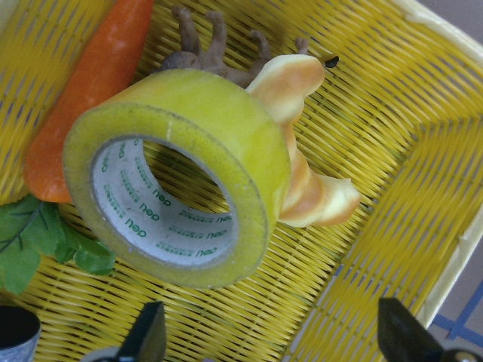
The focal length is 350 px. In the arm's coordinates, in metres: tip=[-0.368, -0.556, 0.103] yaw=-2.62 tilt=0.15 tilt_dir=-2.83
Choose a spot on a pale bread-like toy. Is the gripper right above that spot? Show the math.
Pale bread-like toy: pixel (319, 200)
Spot straight below the gripper: (239, 240)
Offset right in the picture ~ 0.049 m
Offset up in the picture ~ 0.034 m
Picture right, in the arm's axes = (cos(yaw), sin(yaw)) = (cos(-2.62), sin(-2.62)) = (-0.867, -0.498)
Picture up, in the arm's axes = (-sin(yaw), cos(yaw)) = (0.498, -0.867)
Move = offset right * picture right + offset up * picture up = 0.049 * (-0.867, -0.498) + 0.034 * (0.498, -0.867) = (-0.026, -0.054) m
Goal = tip + move = (-0.368, -0.556) + (-0.026, -0.054) = (-0.394, -0.610) m
Length of the move = sqrt((-0.026)**2 + (-0.054)**2) = 0.060 m
Lined up (within 0.02 m)? 0.060 >= 0.02, so no
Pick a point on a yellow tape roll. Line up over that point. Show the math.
Yellow tape roll: pixel (190, 111)
Spot straight below the gripper: (239, 240)
Offset right in the picture ~ -0.031 m
Offset up in the picture ~ 0.089 m
Picture right, in the arm's axes = (cos(yaw), sin(yaw)) = (cos(-2.62), sin(-2.62)) = (-0.867, -0.498)
Picture up, in the arm's axes = (-sin(yaw), cos(yaw)) = (0.498, -0.867)
Move = offset right * picture right + offset up * picture up = -0.031 * (-0.867, -0.498) + 0.089 * (0.498, -0.867) = (0.071, -0.062) m
Goal = tip + move = (-0.368, -0.556) + (0.071, -0.062) = (-0.297, -0.618) m
Length of the move = sqrt(0.071**2 + (-0.062)**2) = 0.094 m
Lined up to begin with (within 0.02 m)? 0.094 >= 0.02, so no
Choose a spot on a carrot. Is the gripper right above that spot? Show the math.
Carrot: pixel (104, 69)
Spot straight below the gripper: (239, 240)
Offset right in the picture ~ -0.078 m
Offset up in the picture ~ 0.117 m
Picture right, in the arm's axes = (cos(yaw), sin(yaw)) = (cos(-2.62), sin(-2.62)) = (-0.867, -0.498)
Picture up, in the arm's axes = (-sin(yaw), cos(yaw)) = (0.498, -0.867)
Move = offset right * picture right + offset up * picture up = -0.078 * (-0.867, -0.498) + 0.117 * (0.498, -0.867) = (0.126, -0.063) m
Goal = tip + move = (-0.368, -0.556) + (0.126, -0.063) = (-0.242, -0.619) m
Length of the move = sqrt(0.126**2 + (-0.063)**2) = 0.141 m
Lined up (within 0.02 m)? 0.141 >= 0.02, so no
